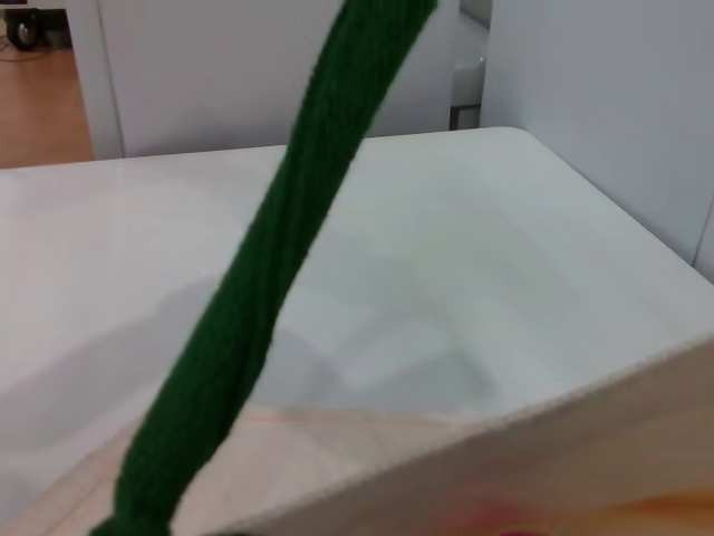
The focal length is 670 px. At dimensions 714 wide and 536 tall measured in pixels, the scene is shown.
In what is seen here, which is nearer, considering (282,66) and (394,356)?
(394,356)

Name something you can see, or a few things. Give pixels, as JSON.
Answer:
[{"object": "peach", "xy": [491, 523]}, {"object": "handle", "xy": [258, 314]}]

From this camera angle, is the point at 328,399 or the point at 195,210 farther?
the point at 195,210

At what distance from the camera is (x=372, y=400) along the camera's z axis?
375 millimetres

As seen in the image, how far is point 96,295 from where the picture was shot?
44.4 cm

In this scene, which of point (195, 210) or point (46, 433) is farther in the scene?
point (195, 210)

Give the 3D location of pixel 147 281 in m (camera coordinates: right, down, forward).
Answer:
(-0.146, 0.008, 0.457)

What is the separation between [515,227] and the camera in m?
0.536

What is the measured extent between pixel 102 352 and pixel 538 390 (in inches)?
9.93

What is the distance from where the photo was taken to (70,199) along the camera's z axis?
553mm

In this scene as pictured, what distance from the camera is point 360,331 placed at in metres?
0.427

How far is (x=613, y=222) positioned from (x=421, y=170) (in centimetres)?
17.2

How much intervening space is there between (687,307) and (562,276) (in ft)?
0.267

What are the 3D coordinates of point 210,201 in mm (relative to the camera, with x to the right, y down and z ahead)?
(-126, -55, 552)

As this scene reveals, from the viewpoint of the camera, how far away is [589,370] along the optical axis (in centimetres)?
39.5

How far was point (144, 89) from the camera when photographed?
2.026 feet

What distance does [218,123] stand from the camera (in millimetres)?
660

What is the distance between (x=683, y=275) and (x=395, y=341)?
0.224 metres
